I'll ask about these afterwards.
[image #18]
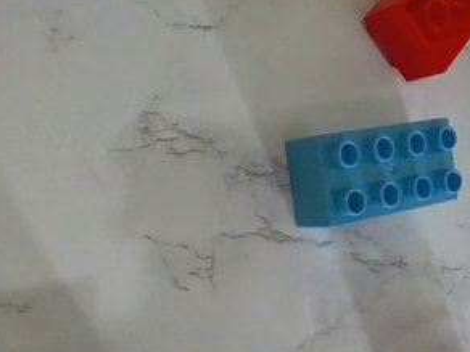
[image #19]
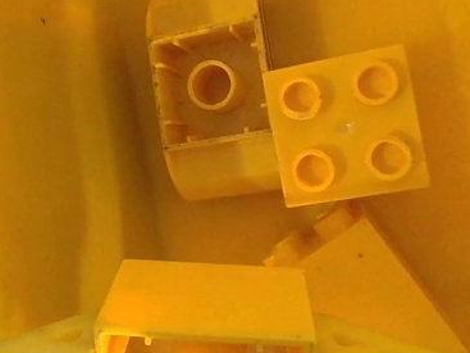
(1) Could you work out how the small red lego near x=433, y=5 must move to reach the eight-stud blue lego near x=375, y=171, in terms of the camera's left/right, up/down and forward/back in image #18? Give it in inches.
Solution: left by 1.0; down by 2.5; back by 0.5
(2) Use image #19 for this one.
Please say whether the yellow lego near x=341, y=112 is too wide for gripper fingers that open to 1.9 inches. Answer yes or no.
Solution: no
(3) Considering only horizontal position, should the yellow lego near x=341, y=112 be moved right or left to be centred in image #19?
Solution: left
